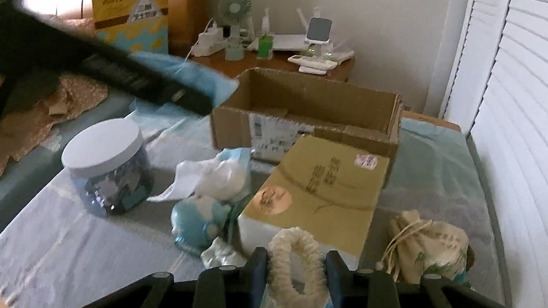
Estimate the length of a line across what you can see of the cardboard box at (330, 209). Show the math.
Physical size ≈ 9.2 cm
Endpoints: (260, 188), (371, 222)
Apparent size = √((371 - 260)² + (222 - 188)²) = 116 px
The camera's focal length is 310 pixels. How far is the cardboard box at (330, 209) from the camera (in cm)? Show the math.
Depth = focal length × physical size / apparent size = 310 × 9.2 / 116 = 24.6 cm
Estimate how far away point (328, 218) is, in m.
0.226
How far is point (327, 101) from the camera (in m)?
0.432
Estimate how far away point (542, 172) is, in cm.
23.9
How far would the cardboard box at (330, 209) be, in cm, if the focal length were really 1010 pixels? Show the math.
Depth = focal length × physical size / apparent size = 1010 × 9.2 / 116 = 80.1 cm
